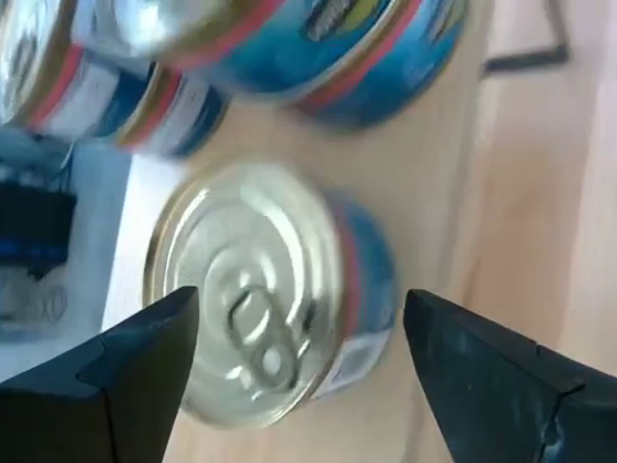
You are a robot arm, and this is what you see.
Measured left/right from the fingertips, the blue-and-red labelled tin at x=282, y=46 sits 0.006m left.
The distance separating the can at x=333, y=295 from the fingertips is 0.009m.
To be level with the blue-and-red labelled tin at x=282, y=46, the gripper must still advance 0.015m.
